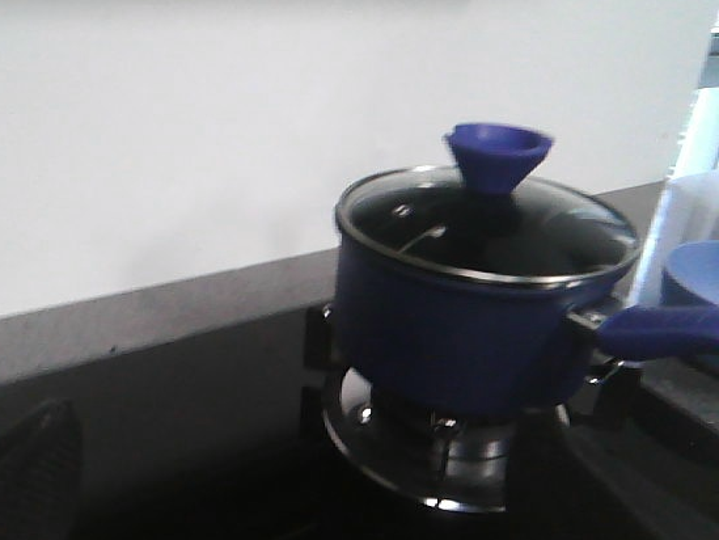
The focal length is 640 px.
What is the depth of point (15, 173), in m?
0.498
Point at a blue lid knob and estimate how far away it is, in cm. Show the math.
Location: (497, 155)
Opposite edges: (454, 154), (538, 164)
Size in the image = sqrt((538 - 454)^2 + (164 - 154)^2) = 85 px
Real size: about 4.4 cm
Distance = focal length * real size / size in the image = 640 * 4.4 / 85 = 33.1 cm
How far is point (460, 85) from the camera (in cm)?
67.2
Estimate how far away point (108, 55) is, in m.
0.496
